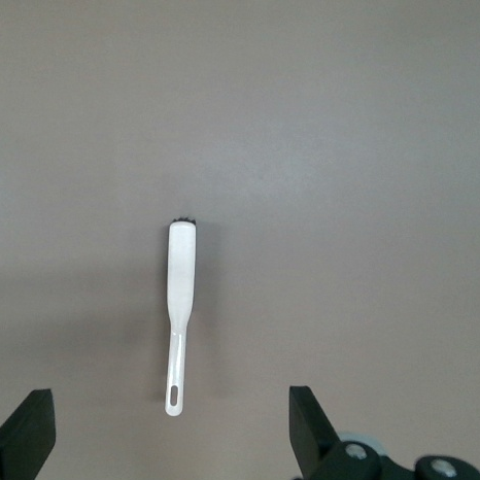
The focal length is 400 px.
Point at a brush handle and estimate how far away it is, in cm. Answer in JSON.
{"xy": [178, 339], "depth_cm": 57.8}
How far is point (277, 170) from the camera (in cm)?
61.0
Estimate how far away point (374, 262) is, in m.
0.62
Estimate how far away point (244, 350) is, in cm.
63.5
